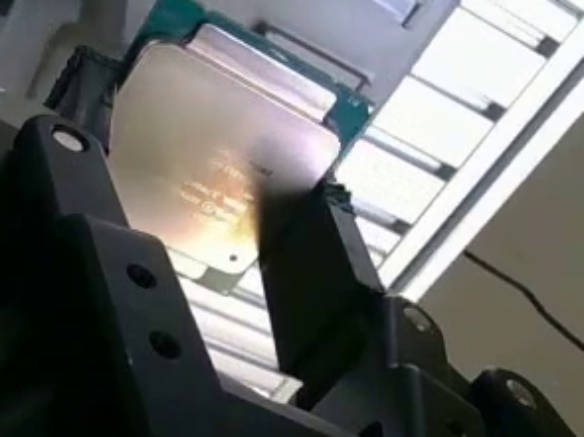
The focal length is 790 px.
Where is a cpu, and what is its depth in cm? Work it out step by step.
Pixel: (220, 131)
Opposite edges: (111, 84), (282, 191)
Span in pixels = √((282 − 111)² + (191 − 84)²) = 202 px
Physical span ≈ 3.6 cm
Depth = focal length × physical span ÷ span in pixels = 790 × 3.6 ÷ 202 = 14.1 cm
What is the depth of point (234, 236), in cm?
14.7
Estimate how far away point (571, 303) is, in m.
1.530
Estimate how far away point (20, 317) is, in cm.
9.0
